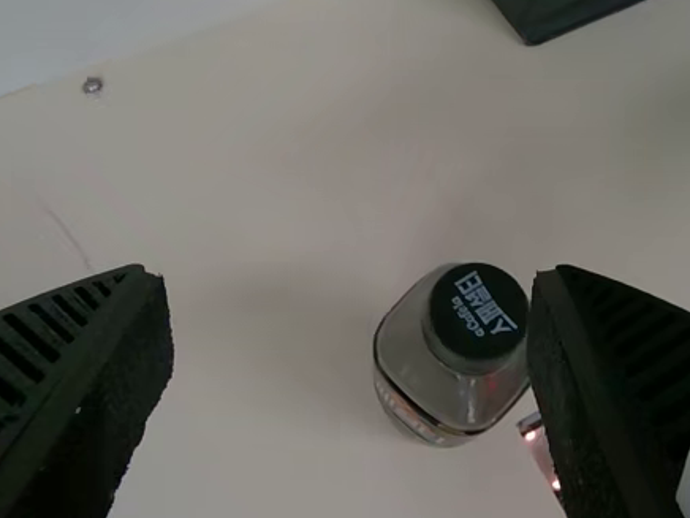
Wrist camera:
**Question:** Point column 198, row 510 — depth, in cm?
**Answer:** 35.8 cm

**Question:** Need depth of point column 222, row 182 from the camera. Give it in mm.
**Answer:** 432 mm

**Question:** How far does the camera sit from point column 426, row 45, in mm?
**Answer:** 473 mm

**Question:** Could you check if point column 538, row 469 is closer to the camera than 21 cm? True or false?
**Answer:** False

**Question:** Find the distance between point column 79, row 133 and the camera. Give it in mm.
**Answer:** 449 mm

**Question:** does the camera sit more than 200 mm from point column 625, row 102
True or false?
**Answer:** True

